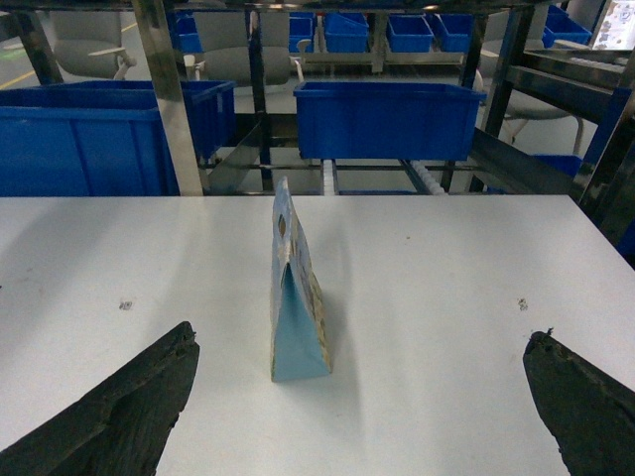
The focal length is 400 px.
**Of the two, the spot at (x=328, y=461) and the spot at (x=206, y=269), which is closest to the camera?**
That would be the spot at (x=328, y=461).

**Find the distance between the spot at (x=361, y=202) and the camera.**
0.628 metres or so.

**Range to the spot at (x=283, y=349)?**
0.353 metres, roughly.

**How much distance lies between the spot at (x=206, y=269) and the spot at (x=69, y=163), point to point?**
Best guess: 0.379 metres.

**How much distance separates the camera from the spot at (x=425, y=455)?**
0.327 metres.

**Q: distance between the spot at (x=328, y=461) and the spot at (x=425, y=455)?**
Around 0.080 metres.

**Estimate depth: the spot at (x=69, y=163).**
Its depth is about 0.683 metres.

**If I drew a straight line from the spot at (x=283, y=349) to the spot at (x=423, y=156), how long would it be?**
Roughly 0.800 metres in a straight line.

